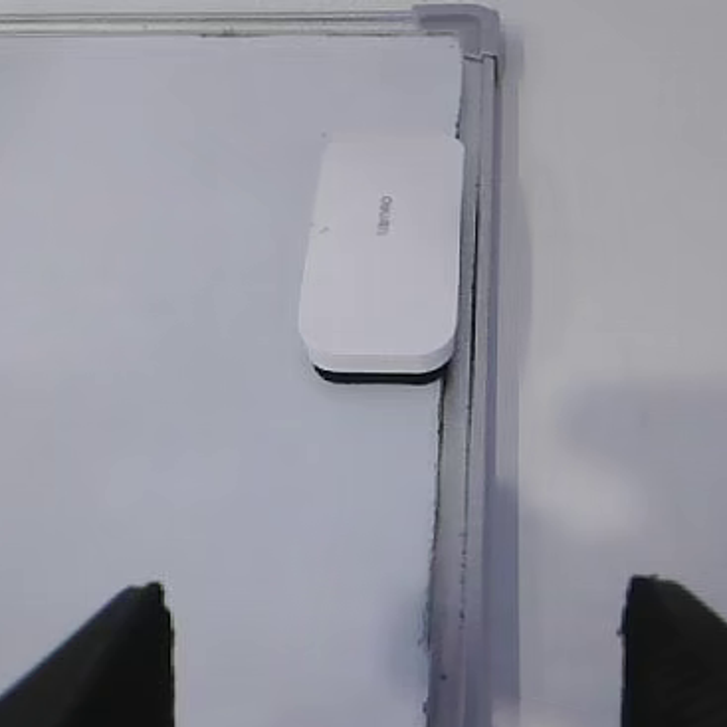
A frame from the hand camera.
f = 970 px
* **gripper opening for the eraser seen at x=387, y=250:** 62 millimeters
